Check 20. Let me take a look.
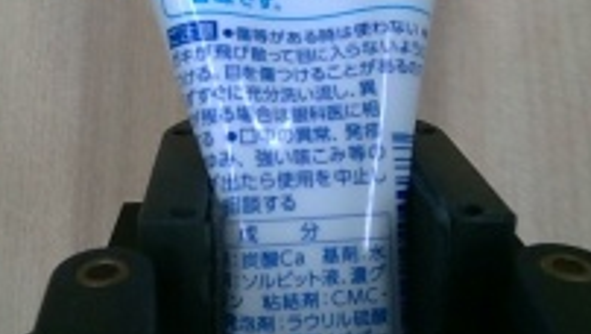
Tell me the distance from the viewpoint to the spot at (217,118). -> 0.077m
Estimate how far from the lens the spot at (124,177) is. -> 0.127m
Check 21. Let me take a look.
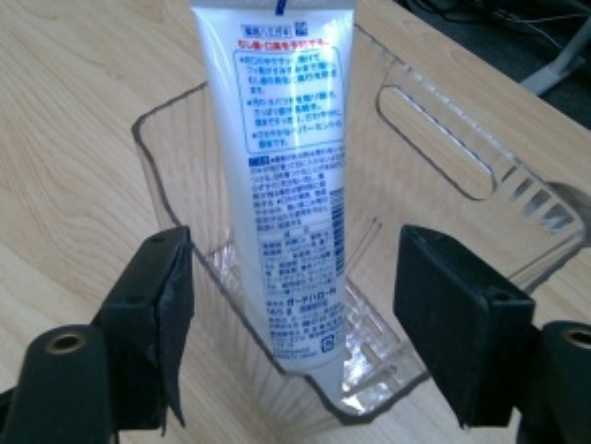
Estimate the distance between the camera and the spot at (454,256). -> 0.086m
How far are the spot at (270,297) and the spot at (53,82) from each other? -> 0.227m
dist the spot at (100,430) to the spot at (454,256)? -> 0.066m
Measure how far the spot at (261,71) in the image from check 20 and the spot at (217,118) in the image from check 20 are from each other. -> 0.008m
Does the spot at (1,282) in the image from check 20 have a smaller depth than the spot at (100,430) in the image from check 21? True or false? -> false
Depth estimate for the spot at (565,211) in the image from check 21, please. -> 0.139m
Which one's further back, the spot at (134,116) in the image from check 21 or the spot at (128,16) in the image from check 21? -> the spot at (128,16) in the image from check 21
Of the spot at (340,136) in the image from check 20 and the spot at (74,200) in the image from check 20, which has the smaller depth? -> the spot at (340,136) in the image from check 20
